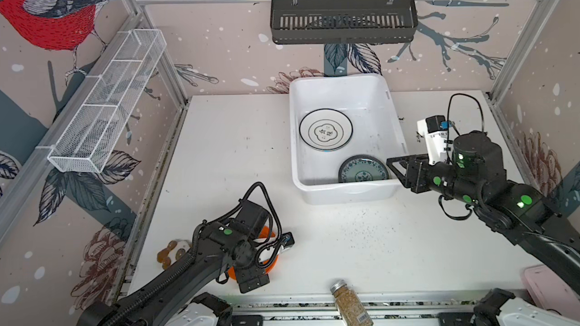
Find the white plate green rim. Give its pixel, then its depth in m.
(322, 129), 1.111 m
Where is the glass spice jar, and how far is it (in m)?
(358, 321), 0.723 m
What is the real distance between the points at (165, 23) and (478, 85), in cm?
111.1
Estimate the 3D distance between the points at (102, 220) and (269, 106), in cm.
61.6
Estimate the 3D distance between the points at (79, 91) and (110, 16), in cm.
24.9
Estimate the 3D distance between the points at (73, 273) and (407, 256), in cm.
79.9
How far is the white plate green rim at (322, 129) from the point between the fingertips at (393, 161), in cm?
43.2
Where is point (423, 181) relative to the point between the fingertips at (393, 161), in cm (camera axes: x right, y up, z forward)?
3.8, -2.8, -9.1
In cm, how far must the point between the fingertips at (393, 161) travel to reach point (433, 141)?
11.1
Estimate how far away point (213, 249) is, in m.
0.574
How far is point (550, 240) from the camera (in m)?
0.454
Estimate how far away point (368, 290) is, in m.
0.812
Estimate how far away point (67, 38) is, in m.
0.742
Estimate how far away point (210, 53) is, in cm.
112.8
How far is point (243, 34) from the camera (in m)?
1.079
